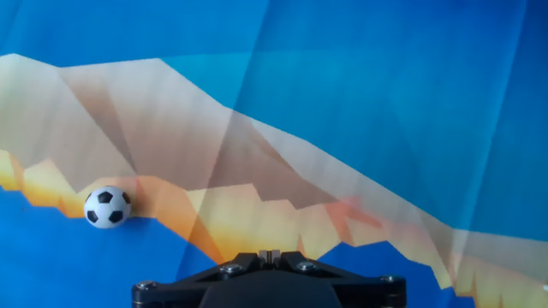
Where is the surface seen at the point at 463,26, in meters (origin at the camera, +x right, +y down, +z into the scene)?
(0.168, -0.111, 0.350)

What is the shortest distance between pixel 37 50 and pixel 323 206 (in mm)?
292

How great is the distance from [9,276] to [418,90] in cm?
39.6

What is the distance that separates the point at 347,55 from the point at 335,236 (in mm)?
162

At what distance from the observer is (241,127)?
0.346m

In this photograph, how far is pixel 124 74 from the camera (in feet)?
1.143

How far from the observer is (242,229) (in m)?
0.341

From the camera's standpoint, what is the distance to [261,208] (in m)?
0.342

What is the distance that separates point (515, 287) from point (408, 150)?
0.493 ft

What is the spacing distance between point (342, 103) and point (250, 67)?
3.52 inches

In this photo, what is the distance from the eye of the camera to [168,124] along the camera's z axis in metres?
0.346

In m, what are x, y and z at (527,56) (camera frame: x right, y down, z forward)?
(0.225, -0.085, 0.348)

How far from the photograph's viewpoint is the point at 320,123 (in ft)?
1.134

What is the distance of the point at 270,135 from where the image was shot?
34.5 cm

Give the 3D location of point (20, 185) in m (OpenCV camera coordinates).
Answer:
(-0.226, 0.031, 0.343)

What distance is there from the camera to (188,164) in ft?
1.128

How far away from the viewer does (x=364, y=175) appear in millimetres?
343

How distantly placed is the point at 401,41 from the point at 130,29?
244 mm
